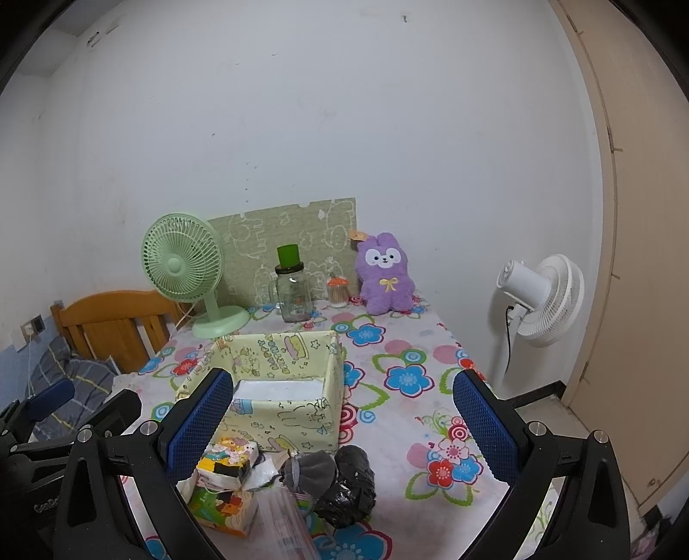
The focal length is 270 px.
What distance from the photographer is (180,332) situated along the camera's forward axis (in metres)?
0.656

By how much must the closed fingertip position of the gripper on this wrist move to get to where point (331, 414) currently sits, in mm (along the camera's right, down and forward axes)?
(-13, 91, 134)

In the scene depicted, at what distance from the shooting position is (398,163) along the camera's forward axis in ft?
2.170

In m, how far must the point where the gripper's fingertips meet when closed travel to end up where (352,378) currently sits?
0.320

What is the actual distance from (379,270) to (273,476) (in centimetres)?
51.1

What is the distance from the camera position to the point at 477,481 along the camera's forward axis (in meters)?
0.213

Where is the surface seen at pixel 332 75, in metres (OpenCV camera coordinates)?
(-0.029, -0.619, 0.556)

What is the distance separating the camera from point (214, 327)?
2.082 feet

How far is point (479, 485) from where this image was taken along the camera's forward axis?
0.207m

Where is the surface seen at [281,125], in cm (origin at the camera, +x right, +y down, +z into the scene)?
(-16.8, -46.6, 60.8)

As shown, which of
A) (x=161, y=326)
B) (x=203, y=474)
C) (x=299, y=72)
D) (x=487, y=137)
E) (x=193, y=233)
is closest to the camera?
(x=203, y=474)

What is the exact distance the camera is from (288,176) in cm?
66.4

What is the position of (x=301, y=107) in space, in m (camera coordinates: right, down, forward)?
(-0.114, -0.518, 0.591)

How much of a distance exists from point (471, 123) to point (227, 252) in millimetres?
843

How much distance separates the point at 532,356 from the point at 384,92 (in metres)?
1.164

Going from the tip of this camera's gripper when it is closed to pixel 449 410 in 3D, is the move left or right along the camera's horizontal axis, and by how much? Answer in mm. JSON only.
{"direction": "right", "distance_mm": 151}

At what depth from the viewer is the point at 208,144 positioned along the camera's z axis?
609mm

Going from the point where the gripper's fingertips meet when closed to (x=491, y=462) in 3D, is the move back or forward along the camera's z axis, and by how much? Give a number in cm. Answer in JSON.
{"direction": "back", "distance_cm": 6.4}

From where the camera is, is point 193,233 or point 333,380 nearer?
point 333,380

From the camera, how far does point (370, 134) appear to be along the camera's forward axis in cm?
62.9

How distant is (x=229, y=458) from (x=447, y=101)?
948 millimetres

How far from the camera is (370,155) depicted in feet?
2.138

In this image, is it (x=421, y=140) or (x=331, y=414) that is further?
(x=421, y=140)

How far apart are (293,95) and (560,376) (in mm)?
1689

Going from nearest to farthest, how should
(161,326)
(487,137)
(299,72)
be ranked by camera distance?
(299,72) → (487,137) → (161,326)

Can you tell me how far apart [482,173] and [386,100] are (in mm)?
361
